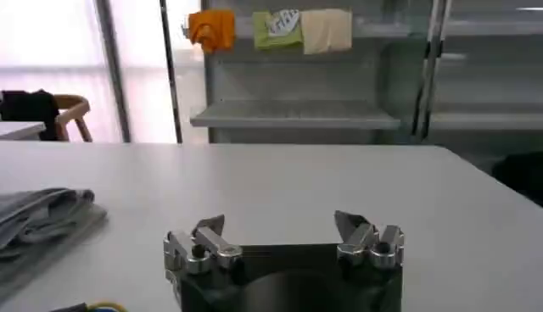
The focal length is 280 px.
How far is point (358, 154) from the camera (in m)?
0.62
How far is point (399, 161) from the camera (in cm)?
57.8
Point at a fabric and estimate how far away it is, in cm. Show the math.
Pixel: (327, 24)
Edge pixels: (302, 32), (351, 29)
Size in the image = √((351 - 302)² + (32 - 29)²) = 49 px
Physical size ≈ 19.1 cm
Distance = focal length × physical size / size in the image = 280 × 19.1 / 49 = 109.1 cm
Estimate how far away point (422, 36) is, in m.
1.00
